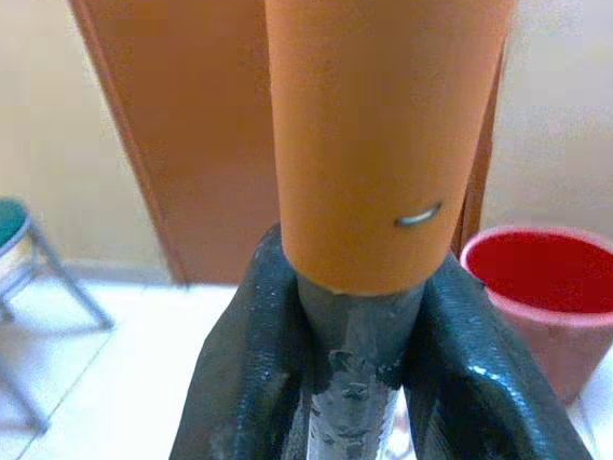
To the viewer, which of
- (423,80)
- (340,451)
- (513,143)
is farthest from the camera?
(513,143)

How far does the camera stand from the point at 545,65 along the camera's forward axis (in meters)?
0.797

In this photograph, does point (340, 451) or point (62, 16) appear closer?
point (340, 451)

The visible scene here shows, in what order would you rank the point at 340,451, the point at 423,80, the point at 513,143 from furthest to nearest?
1. the point at 513,143
2. the point at 340,451
3. the point at 423,80

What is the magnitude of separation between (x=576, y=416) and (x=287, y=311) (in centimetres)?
103.7

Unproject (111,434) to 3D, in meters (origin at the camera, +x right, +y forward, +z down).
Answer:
(-0.418, 0.941, 0.440)

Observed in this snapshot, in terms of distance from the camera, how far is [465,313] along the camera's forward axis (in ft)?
0.210

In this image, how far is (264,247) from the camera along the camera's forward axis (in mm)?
79

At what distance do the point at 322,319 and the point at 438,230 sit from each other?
0.072 feet

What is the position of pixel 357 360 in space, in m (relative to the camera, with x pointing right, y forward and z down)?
(0.008, 0.070, 0.021)

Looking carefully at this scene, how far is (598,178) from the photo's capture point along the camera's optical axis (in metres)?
0.892

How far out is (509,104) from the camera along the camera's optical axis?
33.44 inches

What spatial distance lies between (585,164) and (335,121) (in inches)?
39.64

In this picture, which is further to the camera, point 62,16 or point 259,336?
point 62,16

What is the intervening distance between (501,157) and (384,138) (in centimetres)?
95.3

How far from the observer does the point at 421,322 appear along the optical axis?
0.226ft

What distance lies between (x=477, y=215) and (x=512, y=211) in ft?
0.242

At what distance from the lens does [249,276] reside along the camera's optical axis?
0.241 ft

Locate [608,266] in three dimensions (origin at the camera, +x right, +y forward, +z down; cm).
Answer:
(58.3, 83.7, 7.0)

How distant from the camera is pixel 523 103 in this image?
84.3cm

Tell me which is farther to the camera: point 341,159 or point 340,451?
point 340,451

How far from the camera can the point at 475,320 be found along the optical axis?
0.207ft

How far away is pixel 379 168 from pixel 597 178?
102.5 cm
